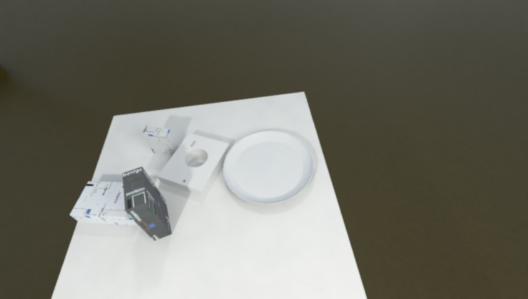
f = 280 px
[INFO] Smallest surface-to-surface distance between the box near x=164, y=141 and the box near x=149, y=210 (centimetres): 11.7
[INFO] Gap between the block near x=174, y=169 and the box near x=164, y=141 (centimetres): 1.0
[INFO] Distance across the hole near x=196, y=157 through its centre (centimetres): 5.1
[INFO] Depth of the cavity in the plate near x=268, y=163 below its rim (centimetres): 1.4
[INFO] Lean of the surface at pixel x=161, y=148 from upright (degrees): 0
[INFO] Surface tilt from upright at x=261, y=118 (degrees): 90
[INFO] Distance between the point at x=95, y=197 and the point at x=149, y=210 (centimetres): 17.9
